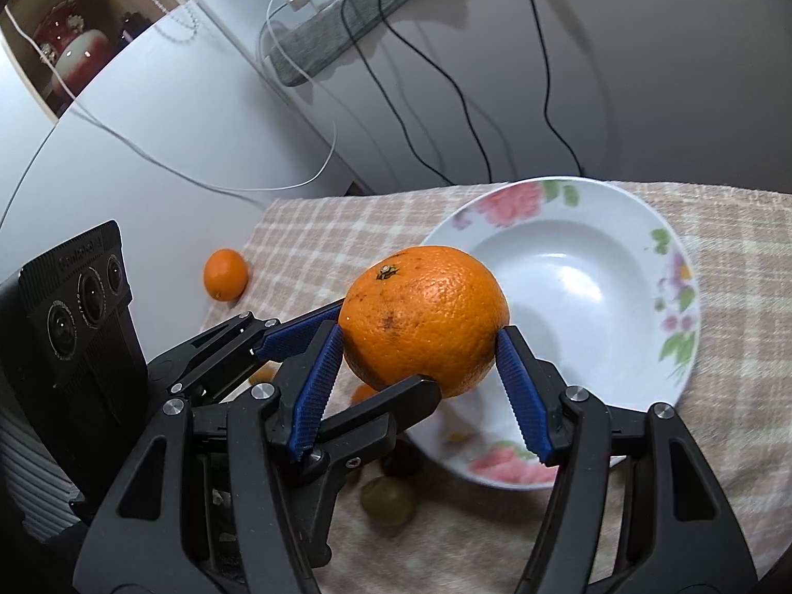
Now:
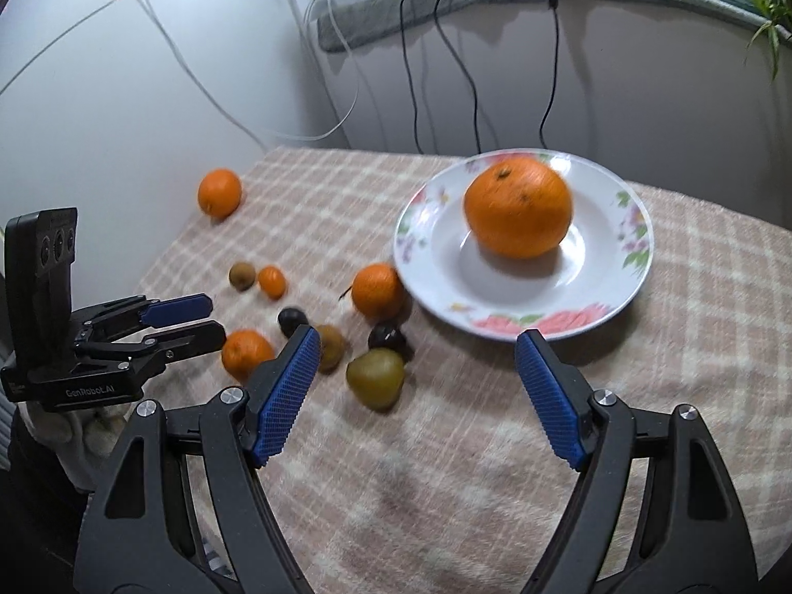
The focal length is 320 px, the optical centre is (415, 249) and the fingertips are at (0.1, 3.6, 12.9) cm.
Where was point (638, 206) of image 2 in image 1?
[680, 250]
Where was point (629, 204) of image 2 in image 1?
[670, 250]
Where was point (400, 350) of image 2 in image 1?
[411, 478]
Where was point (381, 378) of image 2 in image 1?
[391, 508]
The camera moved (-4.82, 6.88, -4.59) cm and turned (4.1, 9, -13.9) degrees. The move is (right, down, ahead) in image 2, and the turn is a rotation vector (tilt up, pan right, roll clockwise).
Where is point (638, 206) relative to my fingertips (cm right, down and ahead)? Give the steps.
Same point in image 1: (680, 250)
Lens distortion: too large to triangulate
Estimated depth ≈ 18.2 cm
Right of the camera ≈ 15.5 cm
Down from the camera ≈ -3.0 cm
From the fingertips = (right, down, depth) - fingertips = (15.5, -3.0, 18.2) - (0.1, 3.6, 12.9) = (15.4, -6.6, 5.3) cm
Is that point where the fingertips would close? no
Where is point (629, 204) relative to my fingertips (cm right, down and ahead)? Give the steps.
Same point in image 1: (670, 250)
Lens distortion: too large to triangulate
Estimated depth ≈ 18.9 cm
Right of the camera ≈ 15.2 cm
Down from the camera ≈ -3.1 cm
From the fingertips = (right, down, depth) - fingertips = (15.2, -3.1, 18.9) - (0.1, 3.6, 12.9) = (15.1, -6.7, 6.0) cm
Is that point where the fingertips would close? no
